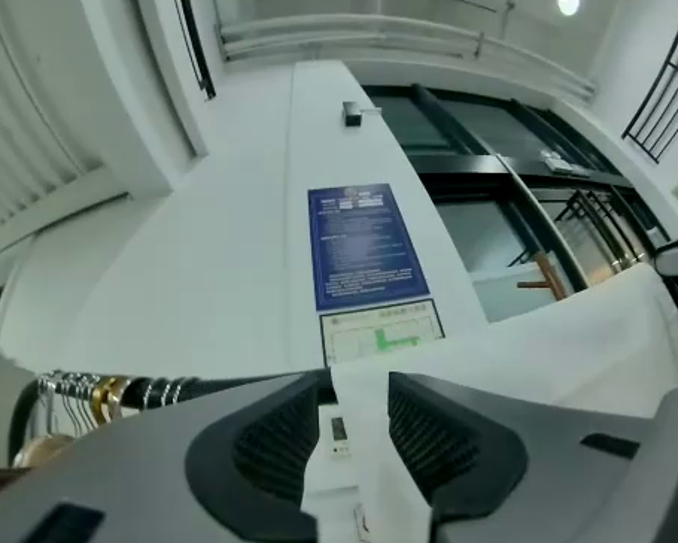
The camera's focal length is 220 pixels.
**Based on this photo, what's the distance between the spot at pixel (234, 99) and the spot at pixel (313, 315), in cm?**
185.3

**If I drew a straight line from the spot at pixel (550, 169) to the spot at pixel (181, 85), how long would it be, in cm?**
256.9

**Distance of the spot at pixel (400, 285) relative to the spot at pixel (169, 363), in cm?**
65.2

